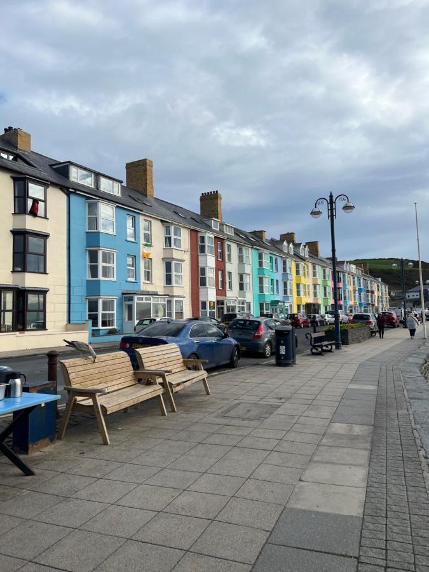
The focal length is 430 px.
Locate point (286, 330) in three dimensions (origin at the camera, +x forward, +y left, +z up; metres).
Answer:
(13.35, -2.24, -1.38)

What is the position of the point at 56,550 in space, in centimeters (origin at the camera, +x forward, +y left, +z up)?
(301, 110, -184)

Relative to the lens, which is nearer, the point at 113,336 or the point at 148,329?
the point at 148,329

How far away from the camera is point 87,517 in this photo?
11.5 feet

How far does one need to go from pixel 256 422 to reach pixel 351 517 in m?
2.97

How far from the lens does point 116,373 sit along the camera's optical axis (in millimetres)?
6625

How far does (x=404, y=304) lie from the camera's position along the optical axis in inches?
1864

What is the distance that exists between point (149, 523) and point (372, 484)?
2.15 meters

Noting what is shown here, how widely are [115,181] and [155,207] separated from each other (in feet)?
18.5

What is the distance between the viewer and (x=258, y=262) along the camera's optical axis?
50688mm

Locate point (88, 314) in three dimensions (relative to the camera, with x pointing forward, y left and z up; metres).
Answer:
(26.89, 7.86, -1.80)

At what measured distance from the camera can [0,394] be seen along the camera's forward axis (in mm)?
4461

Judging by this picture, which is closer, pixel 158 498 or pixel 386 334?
pixel 158 498

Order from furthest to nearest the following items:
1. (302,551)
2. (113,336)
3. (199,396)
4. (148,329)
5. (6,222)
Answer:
(113,336), (6,222), (148,329), (199,396), (302,551)

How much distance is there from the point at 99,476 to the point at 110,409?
1.19 meters

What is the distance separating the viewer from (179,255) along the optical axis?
35.0 meters

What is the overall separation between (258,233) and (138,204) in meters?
29.8

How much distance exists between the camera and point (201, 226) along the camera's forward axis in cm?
4022

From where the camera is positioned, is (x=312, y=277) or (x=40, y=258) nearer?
(x=40, y=258)

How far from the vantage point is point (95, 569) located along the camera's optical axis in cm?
279

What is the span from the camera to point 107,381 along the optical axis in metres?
6.33

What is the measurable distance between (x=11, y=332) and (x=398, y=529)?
69.0 feet

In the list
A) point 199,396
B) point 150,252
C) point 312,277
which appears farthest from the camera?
point 312,277
